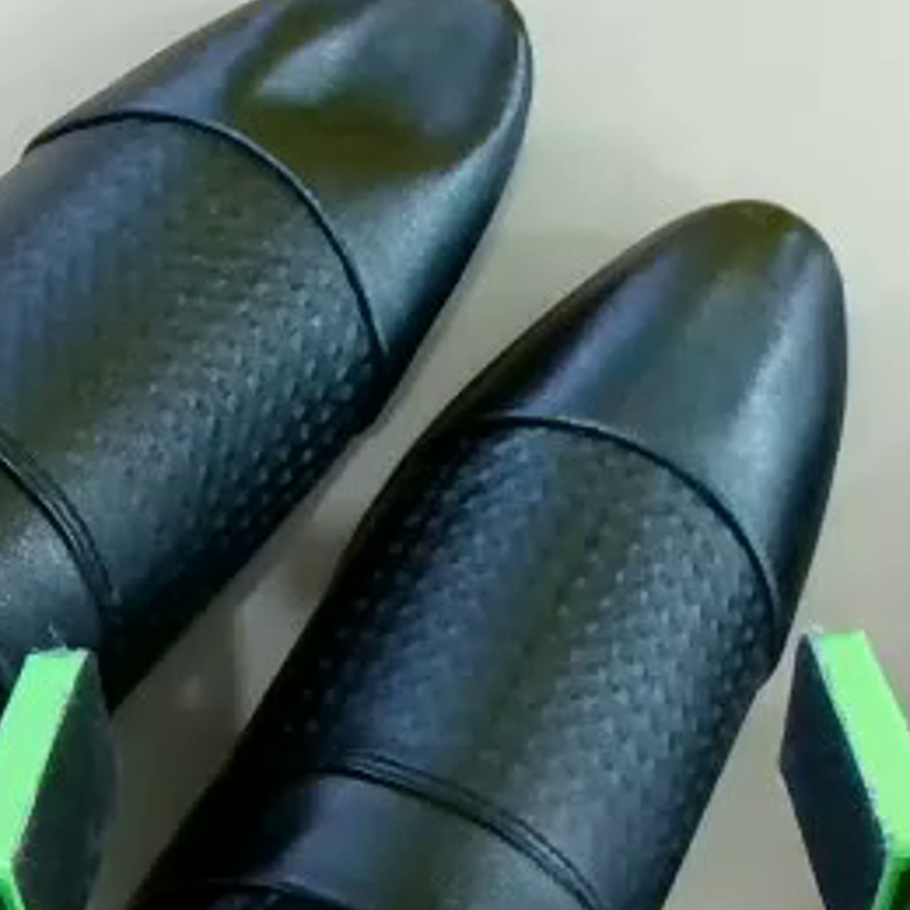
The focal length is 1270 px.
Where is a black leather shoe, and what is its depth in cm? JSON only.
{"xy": [425, 862], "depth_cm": 16.8}
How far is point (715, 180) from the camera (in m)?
0.28
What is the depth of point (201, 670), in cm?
24.9
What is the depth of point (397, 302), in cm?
23.5
